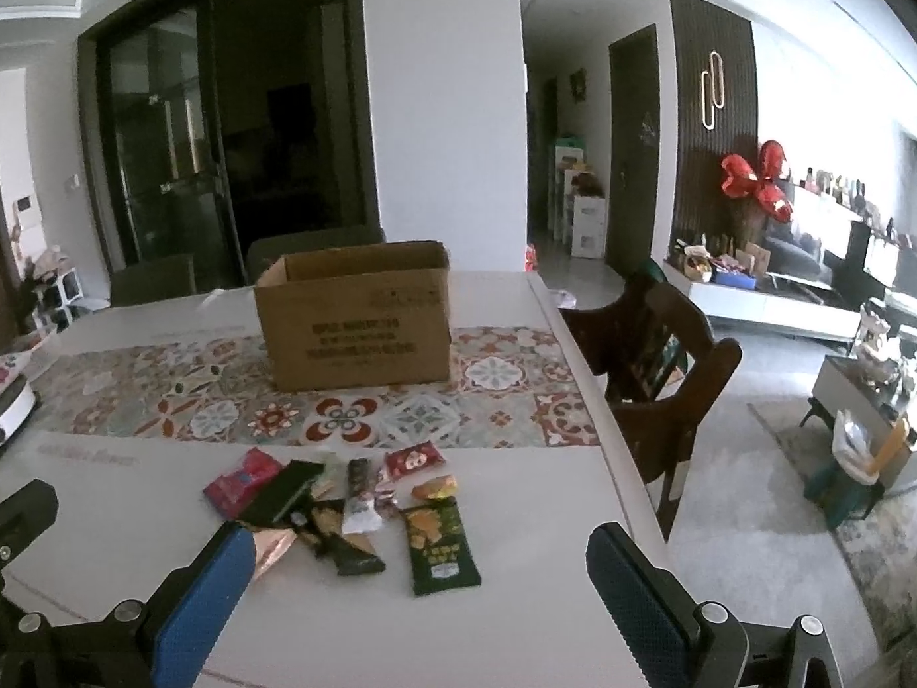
The estimated width of the green packet at [439, 544] is 4.6 centimeters.
Of the box and the pink packet at [243, 481], the more remote from the camera is the box.
The pink packet at [243, 481] lies at a distance from the wooden chair at [654, 372] of about 65.7 centimeters.
Ranking the wooden chair and the green packet at [439, 544] by depth, the farther comes out as the wooden chair.
